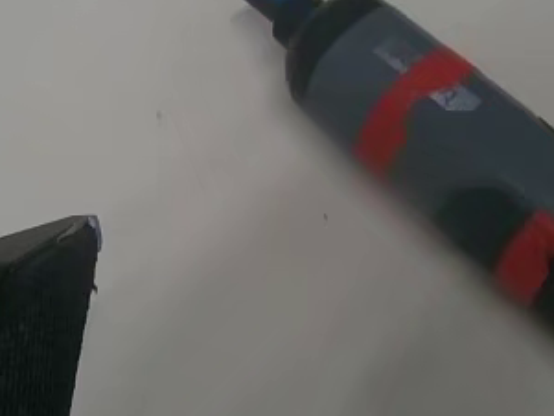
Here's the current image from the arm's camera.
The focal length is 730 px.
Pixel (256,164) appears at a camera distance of 18.1 cm.
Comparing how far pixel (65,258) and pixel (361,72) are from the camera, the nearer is pixel (65,258).
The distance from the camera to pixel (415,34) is 17.5 cm.
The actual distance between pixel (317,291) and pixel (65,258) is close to 8.4 cm.
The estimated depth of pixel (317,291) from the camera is 16.5 cm.
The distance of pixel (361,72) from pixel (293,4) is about 3.0 cm.
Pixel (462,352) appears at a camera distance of 15.9 cm.
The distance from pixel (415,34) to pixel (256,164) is 5.0 cm.
